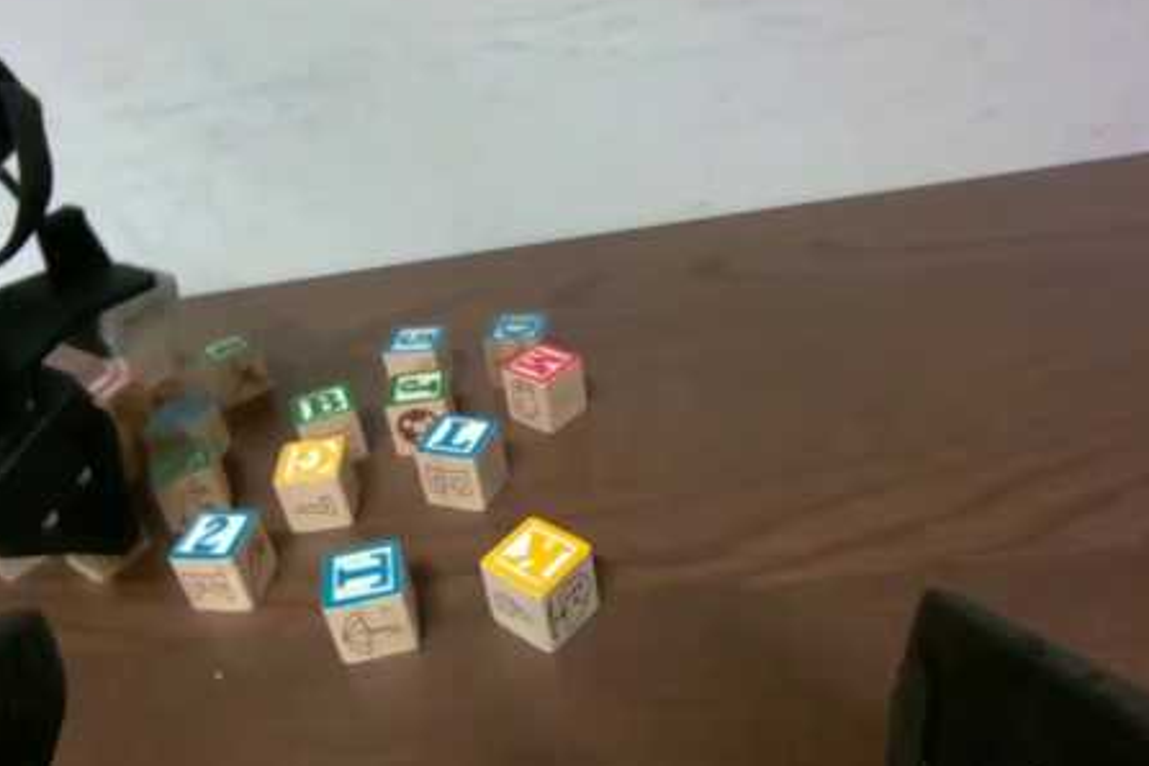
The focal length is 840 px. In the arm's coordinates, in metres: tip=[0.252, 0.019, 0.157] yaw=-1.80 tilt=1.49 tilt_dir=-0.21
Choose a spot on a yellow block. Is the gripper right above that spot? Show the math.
Yellow block: at (538, 551)
Where the gripper would land: below the picture
Offset right in the picture ≈ 0.000 m
Offset up in the picture ≈ 0.166 m
Picture right, in the arm's axes = (cos(yaw), sin(yaw)) = (cos(-1.80), sin(-1.80)) = (-0.227, -0.974)
Picture up, in the arm's axes = (-sin(yaw), cos(yaw)) = (0.974, -0.227)
Move = offset right × picture right + offset up × picture up = 0.000 × (-0.227, -0.974) + 0.166 × (0.974, -0.227) = (0.162, -0.038) m
Goal = tip + move = (0.252, 0.019) + (0.162, -0.038) = (0.414, -0.019) m
Length of the move = √(0.162² + (-0.038)²) = 0.166 m
Lined up (within 0.02 m)? 0.166 ≥ 0.02, so no
